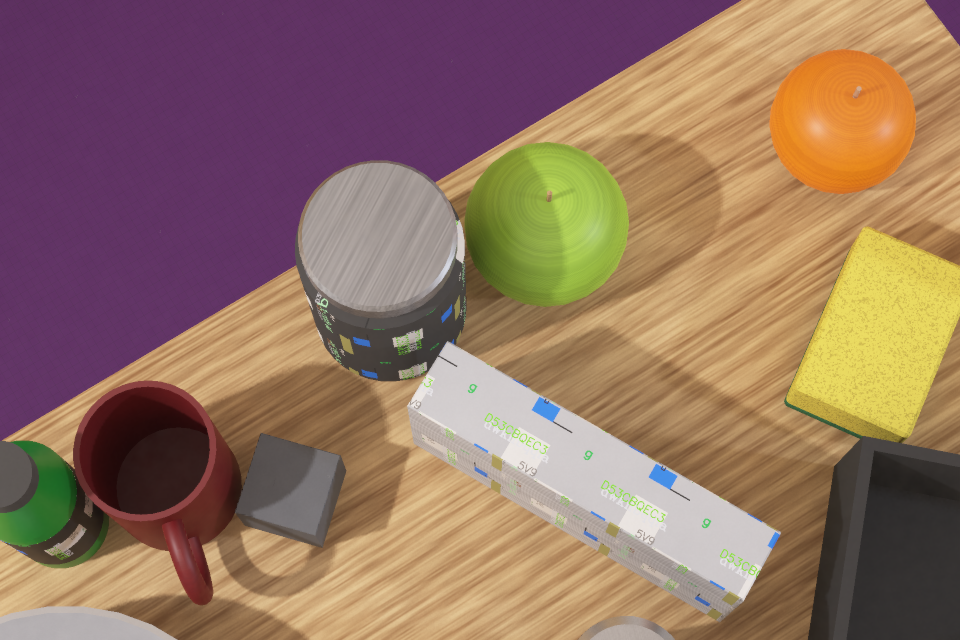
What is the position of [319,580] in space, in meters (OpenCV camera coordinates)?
(-0.081, 0.131, 0.929)

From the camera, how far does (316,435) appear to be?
37.35 inches

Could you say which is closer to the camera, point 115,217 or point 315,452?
point 315,452

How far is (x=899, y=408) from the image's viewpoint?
91.3 cm

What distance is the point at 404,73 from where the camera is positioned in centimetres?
202.2

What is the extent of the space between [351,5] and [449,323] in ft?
3.94

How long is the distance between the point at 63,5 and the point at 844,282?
1329 mm

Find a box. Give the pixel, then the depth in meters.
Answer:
(589,483), 0.852 meters

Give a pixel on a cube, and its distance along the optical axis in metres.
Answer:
(291,490), 0.899 metres

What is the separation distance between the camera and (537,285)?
35.91 inches

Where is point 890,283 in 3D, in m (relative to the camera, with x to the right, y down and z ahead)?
(0.207, -0.018, 0.930)

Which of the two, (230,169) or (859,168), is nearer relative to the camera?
(859,168)

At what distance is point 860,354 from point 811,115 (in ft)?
0.40

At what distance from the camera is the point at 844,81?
0.93 metres

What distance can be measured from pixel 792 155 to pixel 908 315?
100mm

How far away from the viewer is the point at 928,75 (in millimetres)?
1002

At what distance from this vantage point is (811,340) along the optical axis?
94.7cm

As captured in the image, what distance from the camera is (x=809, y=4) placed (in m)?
1.01

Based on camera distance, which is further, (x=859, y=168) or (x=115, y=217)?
(x=115, y=217)
